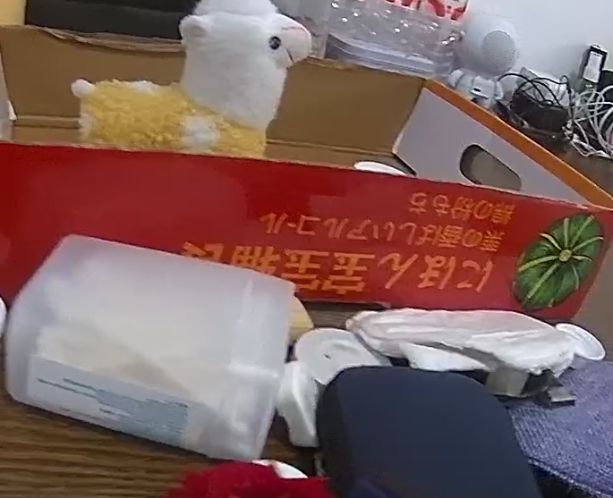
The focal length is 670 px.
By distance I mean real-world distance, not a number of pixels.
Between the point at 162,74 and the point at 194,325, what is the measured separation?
0.941 feet

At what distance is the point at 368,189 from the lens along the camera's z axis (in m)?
0.267

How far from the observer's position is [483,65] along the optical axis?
0.792 m

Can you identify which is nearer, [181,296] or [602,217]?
[181,296]

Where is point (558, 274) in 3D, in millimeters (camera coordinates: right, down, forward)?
(137, 11, 342)

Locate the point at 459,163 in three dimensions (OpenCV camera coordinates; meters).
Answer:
(0.110, -0.062, 0.469)

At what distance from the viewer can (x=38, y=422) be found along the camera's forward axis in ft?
0.644

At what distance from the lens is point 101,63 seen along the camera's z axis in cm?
41.7

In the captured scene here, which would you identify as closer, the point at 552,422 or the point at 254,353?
the point at 254,353

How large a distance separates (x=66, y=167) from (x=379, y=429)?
134mm

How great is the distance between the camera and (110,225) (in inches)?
9.21

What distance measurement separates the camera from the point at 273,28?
0.330m

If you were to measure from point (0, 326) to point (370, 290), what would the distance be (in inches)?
6.24

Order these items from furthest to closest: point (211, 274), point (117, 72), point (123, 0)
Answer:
point (123, 0)
point (117, 72)
point (211, 274)

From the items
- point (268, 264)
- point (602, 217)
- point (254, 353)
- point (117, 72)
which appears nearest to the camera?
point (254, 353)

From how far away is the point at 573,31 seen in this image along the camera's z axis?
861mm

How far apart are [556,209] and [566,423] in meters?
0.117

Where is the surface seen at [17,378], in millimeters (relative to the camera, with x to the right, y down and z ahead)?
(-86, 38, 184)

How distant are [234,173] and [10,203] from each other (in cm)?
8.0

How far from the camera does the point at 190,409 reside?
186 mm

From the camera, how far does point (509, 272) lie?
0.326m

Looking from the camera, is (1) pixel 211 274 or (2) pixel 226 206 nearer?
(1) pixel 211 274

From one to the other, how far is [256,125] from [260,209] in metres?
0.110
